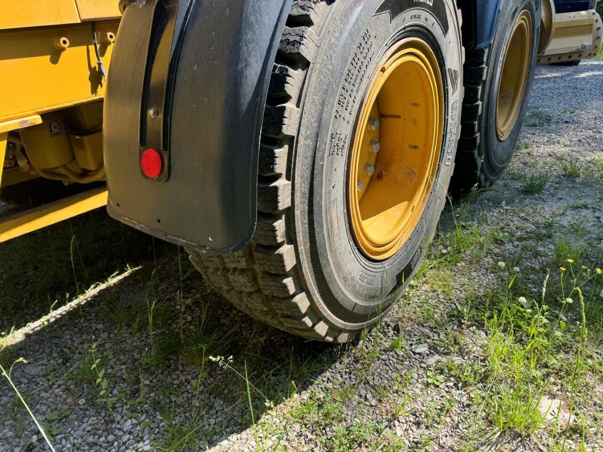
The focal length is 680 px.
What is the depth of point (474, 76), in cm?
240.6
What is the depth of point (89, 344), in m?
2.058
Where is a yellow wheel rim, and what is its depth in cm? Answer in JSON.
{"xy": [396, 149], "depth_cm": 210.5}
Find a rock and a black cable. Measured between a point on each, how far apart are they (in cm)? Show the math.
Rock: at (553, 411), depth: about 178.8 cm
Black cable: at (98, 53), depth: about 180.3 cm
Gap in the image plane: about 153.7 cm
Depth gap = 180.3 - 178.8 = 1.5 cm
Straight-line distance = sqrt(gap in the image plane^2 + depth gap^2) = sqrt(153.7^2 + 1.5^2) = 153.7 cm
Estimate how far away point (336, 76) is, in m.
1.552
